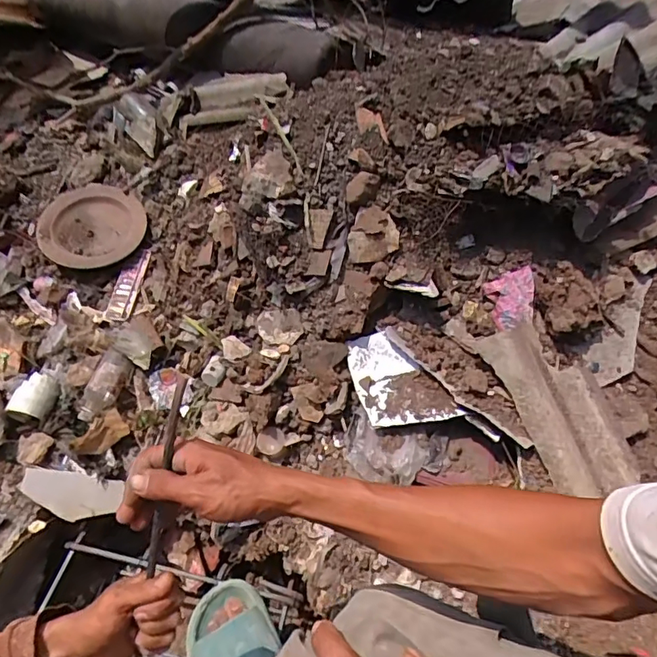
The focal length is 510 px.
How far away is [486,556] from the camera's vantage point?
391 mm

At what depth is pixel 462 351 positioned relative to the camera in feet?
2.48

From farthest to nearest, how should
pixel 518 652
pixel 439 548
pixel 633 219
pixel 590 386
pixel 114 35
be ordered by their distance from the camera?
pixel 114 35, pixel 633 219, pixel 590 386, pixel 518 652, pixel 439 548

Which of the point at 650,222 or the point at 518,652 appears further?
the point at 650,222

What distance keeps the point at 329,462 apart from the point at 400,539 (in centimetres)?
38.3

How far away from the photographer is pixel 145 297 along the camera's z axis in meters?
0.93

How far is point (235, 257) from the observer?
87.4 cm

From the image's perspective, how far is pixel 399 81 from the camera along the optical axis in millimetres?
808

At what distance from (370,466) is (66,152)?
0.95 meters

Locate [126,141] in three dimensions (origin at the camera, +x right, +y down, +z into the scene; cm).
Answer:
(-43.7, -40.4, 109.7)

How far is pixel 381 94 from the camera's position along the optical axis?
31.54 inches

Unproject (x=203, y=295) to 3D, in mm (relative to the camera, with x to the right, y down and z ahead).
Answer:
(-220, -58, 891)

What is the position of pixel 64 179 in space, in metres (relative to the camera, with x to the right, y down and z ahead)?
(-0.544, -0.307, 1.042)

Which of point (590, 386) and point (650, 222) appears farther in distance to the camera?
point (650, 222)

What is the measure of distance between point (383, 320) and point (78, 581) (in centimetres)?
75.6

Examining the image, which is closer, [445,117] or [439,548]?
[439,548]

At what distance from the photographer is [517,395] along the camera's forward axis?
0.71 meters

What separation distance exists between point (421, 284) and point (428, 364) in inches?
4.77

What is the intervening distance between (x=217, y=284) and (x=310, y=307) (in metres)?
0.18

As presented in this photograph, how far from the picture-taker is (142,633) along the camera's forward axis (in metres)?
0.48

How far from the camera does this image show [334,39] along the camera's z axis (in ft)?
3.13

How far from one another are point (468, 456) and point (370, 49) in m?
0.79

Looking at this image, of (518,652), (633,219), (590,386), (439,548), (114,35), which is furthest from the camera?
(114,35)
